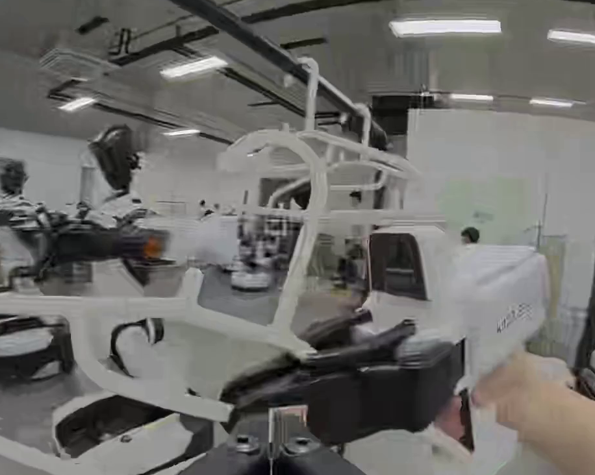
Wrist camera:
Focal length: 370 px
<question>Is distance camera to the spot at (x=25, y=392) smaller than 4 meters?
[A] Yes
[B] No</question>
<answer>A</answer>
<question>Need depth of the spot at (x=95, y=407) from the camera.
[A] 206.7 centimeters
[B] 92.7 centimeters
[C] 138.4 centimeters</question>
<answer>C</answer>
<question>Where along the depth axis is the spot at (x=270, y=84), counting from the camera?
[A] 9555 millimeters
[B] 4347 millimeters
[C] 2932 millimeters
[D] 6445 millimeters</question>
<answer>D</answer>
